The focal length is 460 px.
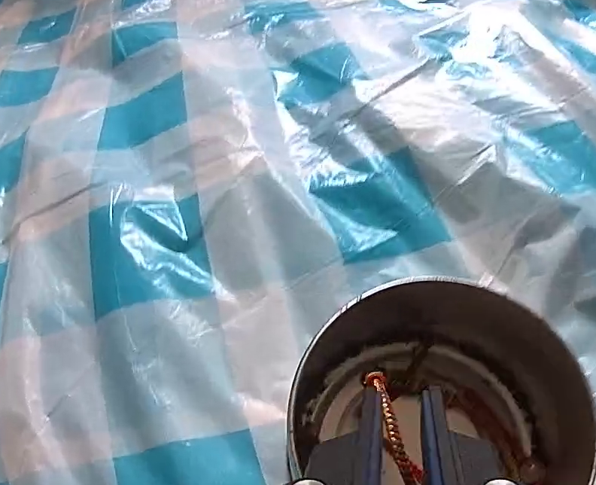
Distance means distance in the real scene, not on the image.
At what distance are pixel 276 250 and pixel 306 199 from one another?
3.0 centimetres

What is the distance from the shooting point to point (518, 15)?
30.0 centimetres

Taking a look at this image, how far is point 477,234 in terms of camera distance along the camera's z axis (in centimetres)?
20.8

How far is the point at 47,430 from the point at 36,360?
30mm

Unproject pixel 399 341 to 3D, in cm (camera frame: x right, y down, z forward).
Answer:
(3.5, 3.5, 15.8)

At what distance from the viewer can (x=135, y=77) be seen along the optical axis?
298 millimetres

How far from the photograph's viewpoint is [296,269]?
0.197m

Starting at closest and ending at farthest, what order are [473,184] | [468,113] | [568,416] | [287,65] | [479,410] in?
1. [568,416]
2. [479,410]
3. [473,184]
4. [468,113]
5. [287,65]

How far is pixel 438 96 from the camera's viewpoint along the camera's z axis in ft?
0.840

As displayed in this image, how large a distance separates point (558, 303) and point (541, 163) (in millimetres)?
82

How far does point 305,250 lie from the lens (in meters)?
0.201

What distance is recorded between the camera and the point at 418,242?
20.9 cm

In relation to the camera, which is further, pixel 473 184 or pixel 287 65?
pixel 287 65

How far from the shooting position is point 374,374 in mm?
158

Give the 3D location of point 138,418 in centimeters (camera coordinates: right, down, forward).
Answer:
(-6.2, 6.2, 15.7)

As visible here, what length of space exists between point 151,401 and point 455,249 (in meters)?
0.148

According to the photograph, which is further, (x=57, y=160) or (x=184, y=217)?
(x=57, y=160)

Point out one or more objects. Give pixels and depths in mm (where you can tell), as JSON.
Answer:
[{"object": "braided multicolour bracelet", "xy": [395, 435]}, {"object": "wrinkled checked sheet", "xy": [248, 134], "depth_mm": 237}, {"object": "round metal tin", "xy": [579, 420], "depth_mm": 124}]
